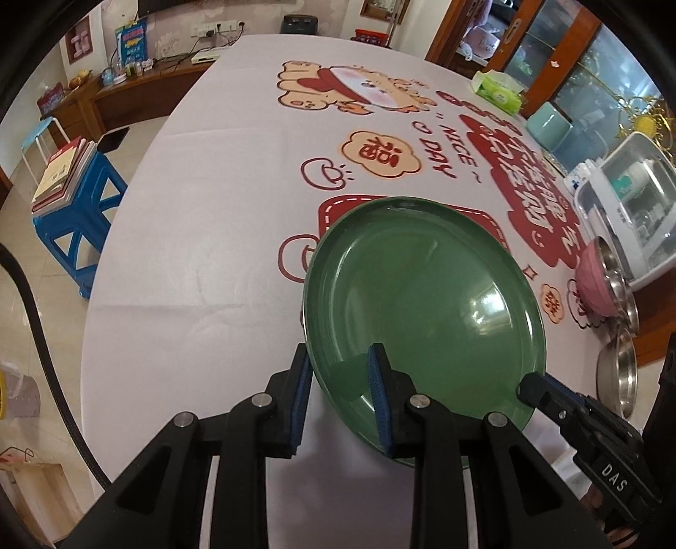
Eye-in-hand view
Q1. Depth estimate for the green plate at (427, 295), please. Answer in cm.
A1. 14.9

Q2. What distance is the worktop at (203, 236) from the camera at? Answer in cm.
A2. 17.8

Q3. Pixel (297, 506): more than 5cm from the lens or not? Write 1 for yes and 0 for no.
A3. 1

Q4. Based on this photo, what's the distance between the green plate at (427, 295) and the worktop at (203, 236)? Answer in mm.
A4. 165

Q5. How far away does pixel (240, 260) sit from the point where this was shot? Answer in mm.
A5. 177

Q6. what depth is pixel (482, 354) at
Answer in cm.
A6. 14.4

